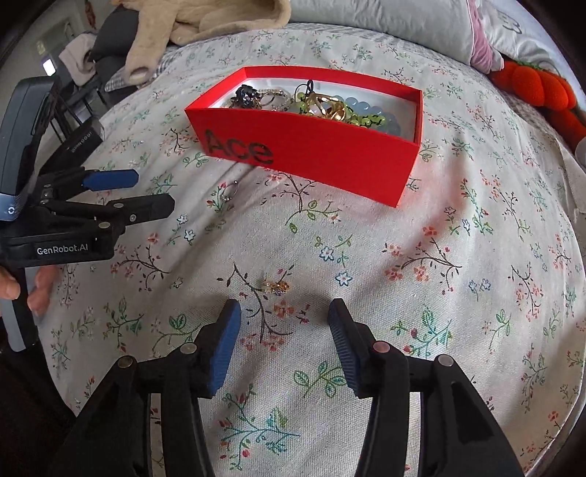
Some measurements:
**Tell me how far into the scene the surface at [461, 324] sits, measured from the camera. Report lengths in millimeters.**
Close to 104 millimeters.

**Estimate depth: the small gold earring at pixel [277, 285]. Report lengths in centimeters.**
Approximately 13.0 centimeters.

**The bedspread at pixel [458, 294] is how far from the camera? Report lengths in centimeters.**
Looks like 11.2 centimeters.

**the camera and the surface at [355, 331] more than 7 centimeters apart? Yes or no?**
yes

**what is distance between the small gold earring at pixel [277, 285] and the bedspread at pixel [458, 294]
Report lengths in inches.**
They're about 4.6 inches apart.

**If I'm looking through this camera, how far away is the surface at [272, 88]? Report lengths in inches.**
The depth is 7.3 inches.

